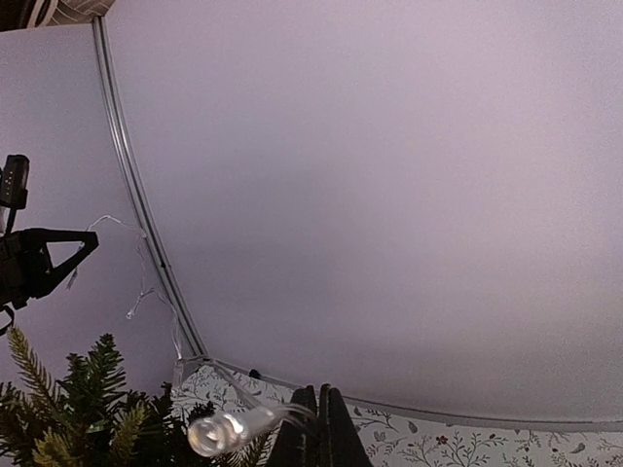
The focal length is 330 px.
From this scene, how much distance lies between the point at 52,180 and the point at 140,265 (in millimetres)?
297

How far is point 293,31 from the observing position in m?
0.388

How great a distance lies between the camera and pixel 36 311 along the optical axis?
50.7 centimetres

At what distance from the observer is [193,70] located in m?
0.503

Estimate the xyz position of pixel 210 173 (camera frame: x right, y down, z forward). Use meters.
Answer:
(-0.183, -0.104, 0.568)

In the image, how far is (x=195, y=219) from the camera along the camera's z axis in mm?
639

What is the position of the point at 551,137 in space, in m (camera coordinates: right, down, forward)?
(0.252, -0.100, 0.280)

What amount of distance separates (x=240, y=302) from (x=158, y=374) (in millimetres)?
345

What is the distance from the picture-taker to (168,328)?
781 mm

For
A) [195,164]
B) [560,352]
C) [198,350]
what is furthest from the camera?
[198,350]

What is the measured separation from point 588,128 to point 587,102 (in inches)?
1.10

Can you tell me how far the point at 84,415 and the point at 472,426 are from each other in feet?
1.698

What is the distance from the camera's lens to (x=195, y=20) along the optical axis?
1.511 feet

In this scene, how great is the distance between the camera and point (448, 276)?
40.3 cm

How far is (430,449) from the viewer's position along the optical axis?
407 millimetres

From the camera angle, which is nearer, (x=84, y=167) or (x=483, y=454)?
(x=483, y=454)

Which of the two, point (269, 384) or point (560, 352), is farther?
point (269, 384)
